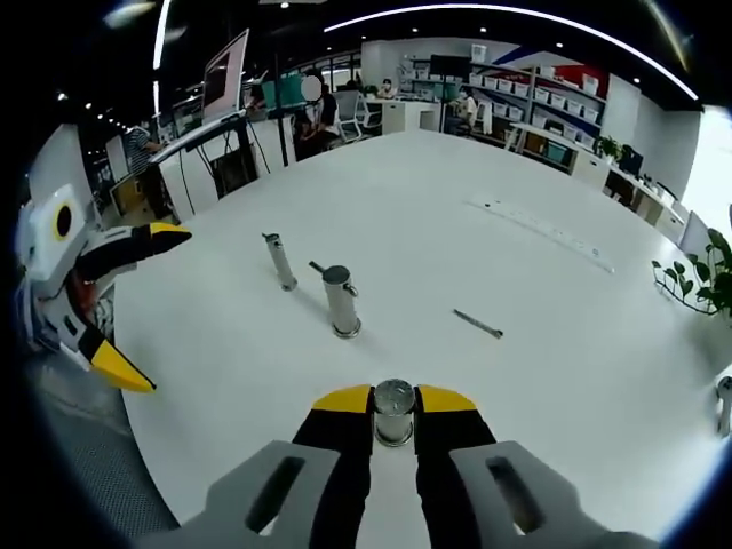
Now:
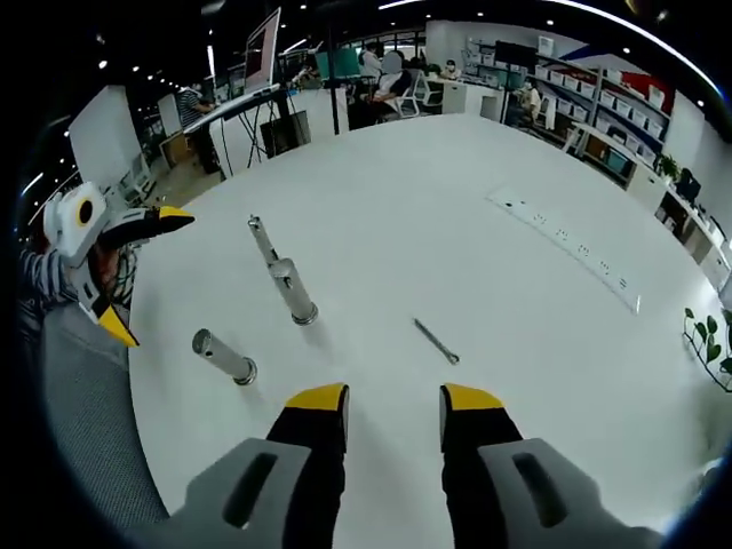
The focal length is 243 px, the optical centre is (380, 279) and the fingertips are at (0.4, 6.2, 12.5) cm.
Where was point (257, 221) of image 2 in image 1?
[277, 237]
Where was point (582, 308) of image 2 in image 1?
[573, 277]
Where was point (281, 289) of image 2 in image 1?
[320, 304]
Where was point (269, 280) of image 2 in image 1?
[289, 301]
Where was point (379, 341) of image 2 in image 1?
[428, 335]
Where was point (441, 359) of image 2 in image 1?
[487, 337]
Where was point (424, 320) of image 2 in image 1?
[462, 309]
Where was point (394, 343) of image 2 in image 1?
[442, 334]
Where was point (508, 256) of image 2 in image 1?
[503, 247]
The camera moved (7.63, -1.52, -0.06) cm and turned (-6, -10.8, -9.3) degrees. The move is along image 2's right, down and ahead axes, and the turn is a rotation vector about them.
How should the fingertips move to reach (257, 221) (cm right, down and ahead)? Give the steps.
Same point in image 1: (277, 237)
Lens distortion: too large to triangulate
Depth ≈ 21.4 cm
Right of the camera ≈ -12.2 cm
Down from the camera ≈ -5.8 cm
From the fingertips = (right, down, depth) - fingertips = (-12.2, -5.8, 21.4) - (0.4, 6.2, 12.5) = (-12.6, -12.0, 8.9) cm
Would closing now pinch that exact spot? no
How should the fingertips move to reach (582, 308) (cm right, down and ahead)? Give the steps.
Same point in image 1: (573, 277)
Lens distortion: too large to triangulate
Depth ≈ 20.8 cm
Right of the camera ≈ 23.6 cm
Down from the camera ≈ 3.3 cm
From the fingertips = (right, down, depth) - fingertips = (23.6, 3.3, 20.8) - (0.4, 6.2, 12.5) = (23.2, -2.9, 8.3) cm
Would closing now pinch that exact spot? no
